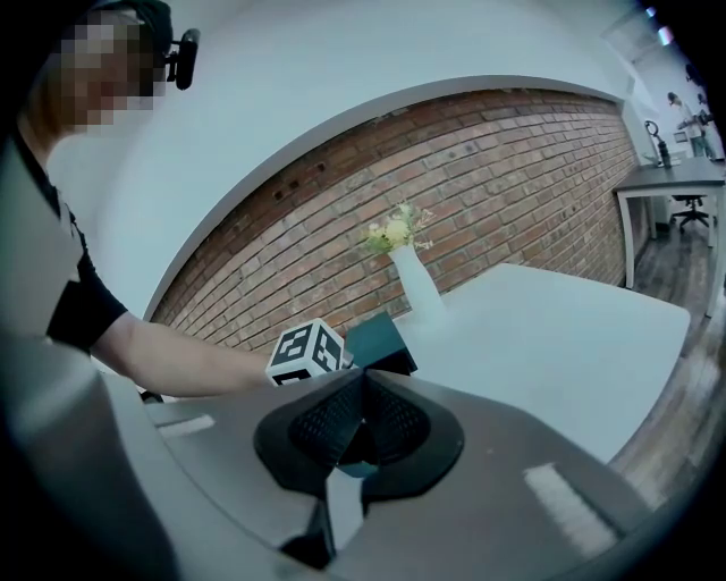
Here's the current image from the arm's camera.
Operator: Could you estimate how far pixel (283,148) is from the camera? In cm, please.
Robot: 40.9 cm
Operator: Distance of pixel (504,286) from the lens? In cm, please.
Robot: 43.2 cm
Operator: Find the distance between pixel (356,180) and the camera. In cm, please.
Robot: 54.6 cm
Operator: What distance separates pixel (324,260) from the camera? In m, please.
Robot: 0.616 m
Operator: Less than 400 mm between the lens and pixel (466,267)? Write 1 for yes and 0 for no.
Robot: 0
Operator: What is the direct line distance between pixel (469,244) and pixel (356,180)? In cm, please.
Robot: 46.5 cm
